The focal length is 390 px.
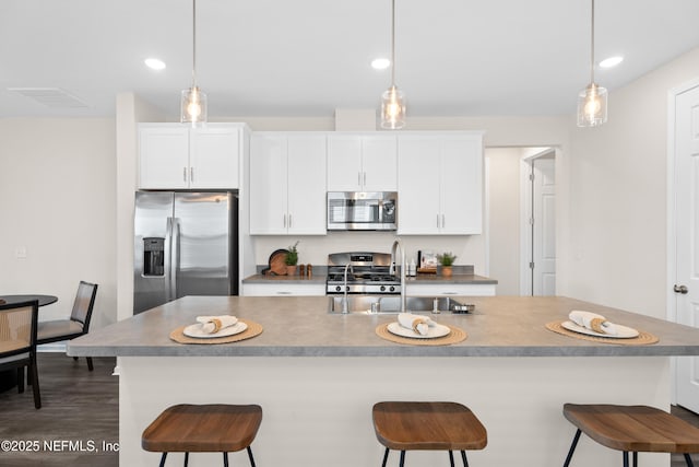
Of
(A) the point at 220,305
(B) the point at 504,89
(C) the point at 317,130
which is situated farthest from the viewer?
(C) the point at 317,130

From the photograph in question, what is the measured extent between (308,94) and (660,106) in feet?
9.78

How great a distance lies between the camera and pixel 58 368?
12.8 ft

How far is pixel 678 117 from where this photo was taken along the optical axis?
2.98 m

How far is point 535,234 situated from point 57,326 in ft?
18.7

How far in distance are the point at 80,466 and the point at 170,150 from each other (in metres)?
2.66

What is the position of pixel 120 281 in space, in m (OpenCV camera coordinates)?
(-2.22, 0.47, 3.77)

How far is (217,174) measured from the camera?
12.5 ft

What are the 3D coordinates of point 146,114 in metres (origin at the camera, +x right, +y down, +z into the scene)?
(-2.06, -1.21, 3.95)

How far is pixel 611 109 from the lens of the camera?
3.72 meters

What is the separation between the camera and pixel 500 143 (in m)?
4.43

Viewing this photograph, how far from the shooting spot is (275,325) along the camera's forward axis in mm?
1788

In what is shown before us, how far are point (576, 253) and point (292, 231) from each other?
10.2ft

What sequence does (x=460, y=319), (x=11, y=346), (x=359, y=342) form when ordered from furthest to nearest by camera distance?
(x=11, y=346)
(x=460, y=319)
(x=359, y=342)

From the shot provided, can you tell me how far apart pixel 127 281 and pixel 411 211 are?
9.56 feet

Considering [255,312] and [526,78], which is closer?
[255,312]

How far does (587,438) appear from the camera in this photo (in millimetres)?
1704

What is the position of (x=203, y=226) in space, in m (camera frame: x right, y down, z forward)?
(-1.33, -0.06, 3.56)

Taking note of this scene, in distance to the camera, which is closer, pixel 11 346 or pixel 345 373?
pixel 345 373

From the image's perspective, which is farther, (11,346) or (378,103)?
(378,103)

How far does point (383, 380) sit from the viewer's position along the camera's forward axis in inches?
67.4

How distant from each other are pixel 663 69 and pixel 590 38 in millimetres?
968

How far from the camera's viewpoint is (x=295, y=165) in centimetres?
409
